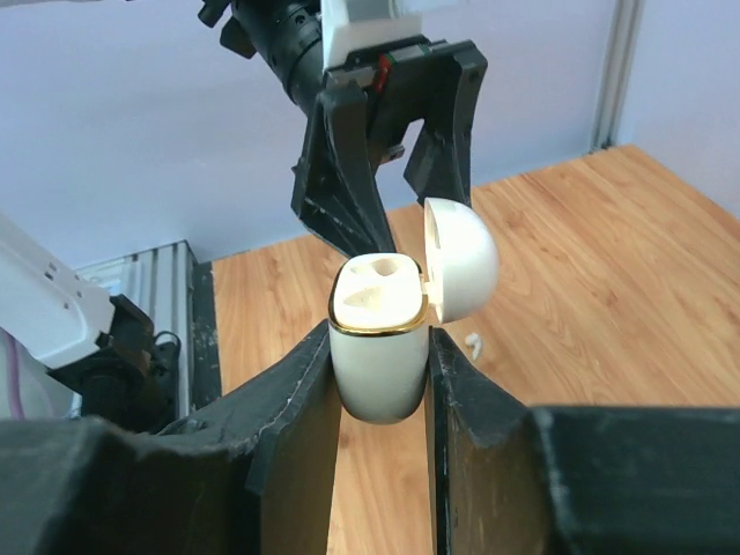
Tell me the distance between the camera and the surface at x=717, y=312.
0.537 m
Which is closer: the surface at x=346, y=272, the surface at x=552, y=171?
the surface at x=346, y=272
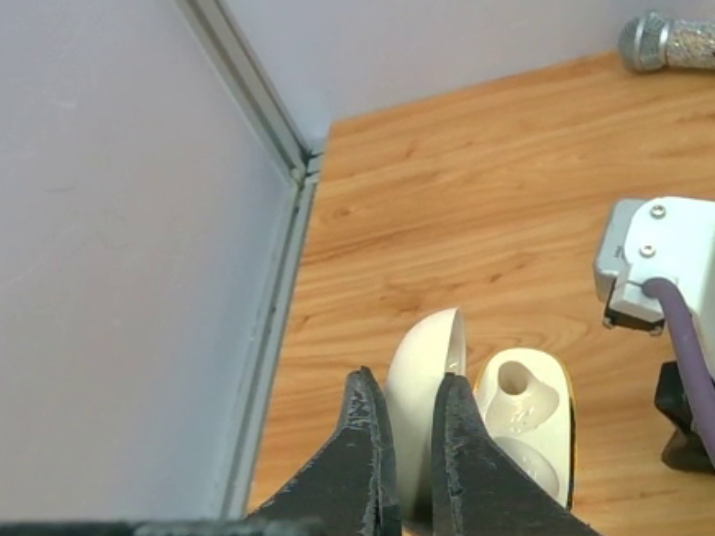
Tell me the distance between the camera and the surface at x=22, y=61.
0.479 m
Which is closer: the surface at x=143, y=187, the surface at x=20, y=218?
the surface at x=20, y=218
